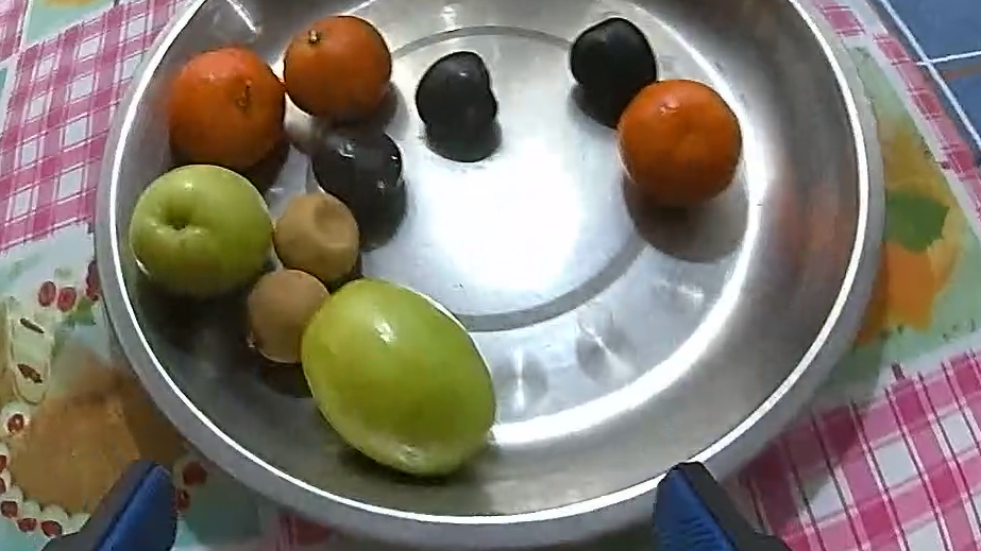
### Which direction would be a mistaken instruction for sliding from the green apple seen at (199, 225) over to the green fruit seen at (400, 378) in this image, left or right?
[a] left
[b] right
[a] left

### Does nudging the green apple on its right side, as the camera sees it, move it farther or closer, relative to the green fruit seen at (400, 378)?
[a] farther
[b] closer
[a] farther

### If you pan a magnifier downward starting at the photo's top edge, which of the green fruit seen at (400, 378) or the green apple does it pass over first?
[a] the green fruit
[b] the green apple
[b] the green apple

